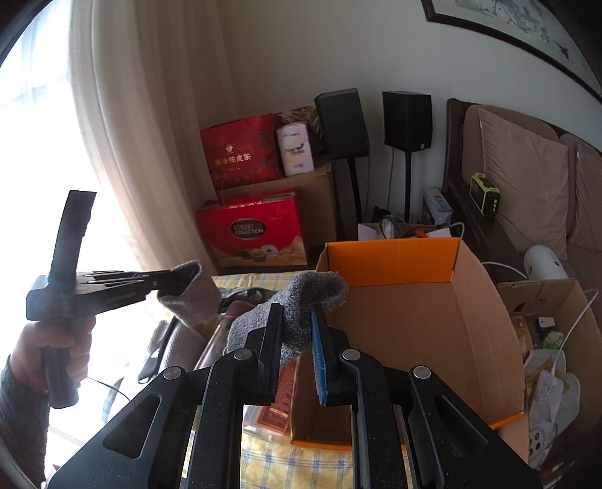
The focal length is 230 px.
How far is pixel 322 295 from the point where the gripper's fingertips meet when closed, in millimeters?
18

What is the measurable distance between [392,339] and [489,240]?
0.416m

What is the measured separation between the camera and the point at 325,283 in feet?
0.445

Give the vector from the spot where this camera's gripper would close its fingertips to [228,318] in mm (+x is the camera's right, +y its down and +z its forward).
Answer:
(-99, 64, 192)

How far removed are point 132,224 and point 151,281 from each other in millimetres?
281

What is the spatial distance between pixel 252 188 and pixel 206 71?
0.488m

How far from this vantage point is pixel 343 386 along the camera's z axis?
0.067 meters

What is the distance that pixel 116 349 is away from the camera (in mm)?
462

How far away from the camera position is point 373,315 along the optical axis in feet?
1.131

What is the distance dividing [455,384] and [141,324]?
2.351 ft

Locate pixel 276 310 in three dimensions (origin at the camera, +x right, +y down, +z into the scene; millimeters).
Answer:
(-9, 30, 113)

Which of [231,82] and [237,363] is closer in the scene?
[237,363]

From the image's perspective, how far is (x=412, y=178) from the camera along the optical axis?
92.4 cm

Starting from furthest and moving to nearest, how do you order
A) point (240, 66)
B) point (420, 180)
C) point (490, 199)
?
point (420, 180)
point (240, 66)
point (490, 199)

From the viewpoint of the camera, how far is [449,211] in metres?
0.732

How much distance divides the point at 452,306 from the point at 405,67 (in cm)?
91.2

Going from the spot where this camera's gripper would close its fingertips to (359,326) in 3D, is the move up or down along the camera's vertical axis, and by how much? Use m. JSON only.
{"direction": "down", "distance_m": 0.082}

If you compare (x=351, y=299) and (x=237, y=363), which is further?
(x=351, y=299)

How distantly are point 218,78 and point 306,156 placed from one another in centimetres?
49.0

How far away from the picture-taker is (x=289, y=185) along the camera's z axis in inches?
26.80

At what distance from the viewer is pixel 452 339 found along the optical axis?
0.887ft

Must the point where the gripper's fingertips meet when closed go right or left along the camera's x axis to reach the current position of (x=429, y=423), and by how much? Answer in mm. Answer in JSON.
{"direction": "right", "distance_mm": 36}

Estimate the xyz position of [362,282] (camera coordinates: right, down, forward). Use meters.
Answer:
(0.119, 0.058, 0.394)

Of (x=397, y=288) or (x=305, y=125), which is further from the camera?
(x=305, y=125)

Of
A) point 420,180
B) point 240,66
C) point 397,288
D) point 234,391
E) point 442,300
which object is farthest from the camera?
point 420,180

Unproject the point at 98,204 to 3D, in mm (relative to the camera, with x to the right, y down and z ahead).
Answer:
(-389, -90, 328)

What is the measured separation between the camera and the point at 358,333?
32.5 centimetres
